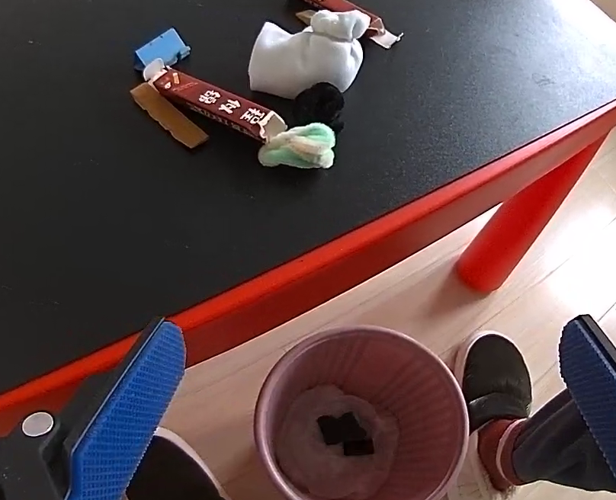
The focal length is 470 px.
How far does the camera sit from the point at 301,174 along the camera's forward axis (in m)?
0.231

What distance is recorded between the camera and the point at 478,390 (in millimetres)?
606

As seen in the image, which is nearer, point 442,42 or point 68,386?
point 68,386

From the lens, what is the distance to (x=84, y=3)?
0.947ft

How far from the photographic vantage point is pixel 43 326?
180mm

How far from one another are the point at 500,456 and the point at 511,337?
25.6 centimetres

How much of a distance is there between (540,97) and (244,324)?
0.247m

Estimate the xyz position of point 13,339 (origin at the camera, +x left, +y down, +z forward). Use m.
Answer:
(0.130, 0.042, 0.174)

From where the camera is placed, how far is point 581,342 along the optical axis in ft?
0.300

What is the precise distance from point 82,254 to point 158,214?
0.041m

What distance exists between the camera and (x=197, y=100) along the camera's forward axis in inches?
8.88

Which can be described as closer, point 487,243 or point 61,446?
point 61,446

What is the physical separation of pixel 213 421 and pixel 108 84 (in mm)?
480

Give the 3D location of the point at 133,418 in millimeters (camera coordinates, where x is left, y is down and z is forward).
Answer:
(38, 36, 91)

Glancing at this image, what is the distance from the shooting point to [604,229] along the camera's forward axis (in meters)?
0.820

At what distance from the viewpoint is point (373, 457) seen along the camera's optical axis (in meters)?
0.563

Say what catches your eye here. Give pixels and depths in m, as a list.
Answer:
- pink bin (364, 427): 0.586 m
- red bench (9, 290): 0.185 m

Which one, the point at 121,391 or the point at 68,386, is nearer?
the point at 121,391
